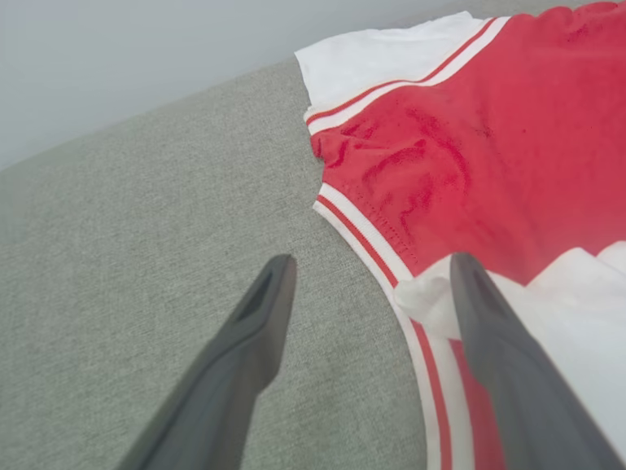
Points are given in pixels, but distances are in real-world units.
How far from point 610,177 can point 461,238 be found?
0.082 m

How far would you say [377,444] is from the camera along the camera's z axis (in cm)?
14.4

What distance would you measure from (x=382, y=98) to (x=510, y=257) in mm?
126

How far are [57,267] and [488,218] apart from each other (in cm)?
24.0

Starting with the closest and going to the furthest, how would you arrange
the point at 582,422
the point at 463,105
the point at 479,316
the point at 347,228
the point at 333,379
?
the point at 582,422 < the point at 479,316 < the point at 333,379 < the point at 347,228 < the point at 463,105

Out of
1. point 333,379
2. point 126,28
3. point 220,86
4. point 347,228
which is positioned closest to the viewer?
point 333,379

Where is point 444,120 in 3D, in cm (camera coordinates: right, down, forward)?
(7.0, -6.2, 20.7)

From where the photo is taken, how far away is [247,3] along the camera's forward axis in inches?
18.73

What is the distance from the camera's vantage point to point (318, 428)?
154 mm

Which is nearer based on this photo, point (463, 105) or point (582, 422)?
point (582, 422)

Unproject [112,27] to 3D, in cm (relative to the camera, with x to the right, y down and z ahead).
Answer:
(-21.4, -22.6, 47.5)

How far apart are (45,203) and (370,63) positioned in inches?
9.70

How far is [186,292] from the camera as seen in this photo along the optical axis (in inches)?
8.39

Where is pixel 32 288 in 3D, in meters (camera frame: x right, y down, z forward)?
(-0.154, 0.030, 0.252)

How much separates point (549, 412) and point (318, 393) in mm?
115

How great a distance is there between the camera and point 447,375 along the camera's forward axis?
5.77 inches

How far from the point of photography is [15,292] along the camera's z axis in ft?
0.835

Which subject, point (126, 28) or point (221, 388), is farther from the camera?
point (126, 28)

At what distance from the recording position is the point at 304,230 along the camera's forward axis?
0.213 m

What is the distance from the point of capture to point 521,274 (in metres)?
0.152

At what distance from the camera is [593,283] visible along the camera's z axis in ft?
0.421

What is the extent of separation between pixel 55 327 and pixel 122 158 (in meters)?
0.135
